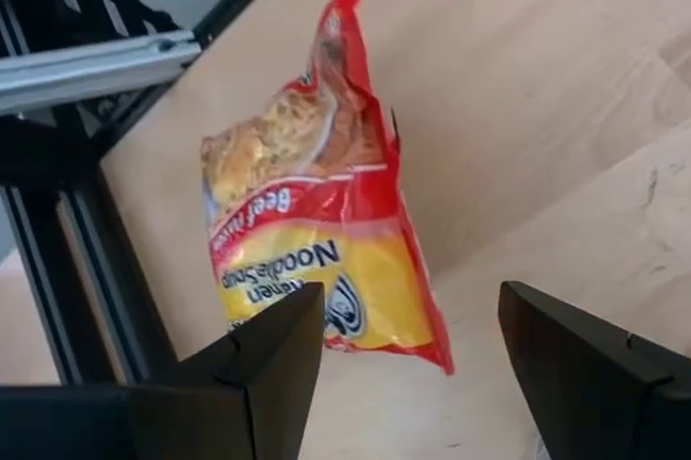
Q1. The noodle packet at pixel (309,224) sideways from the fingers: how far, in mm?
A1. 30 millimetres left, roughly.

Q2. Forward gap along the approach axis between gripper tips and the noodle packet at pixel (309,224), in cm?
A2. 3.7 centimetres along the approach axis.

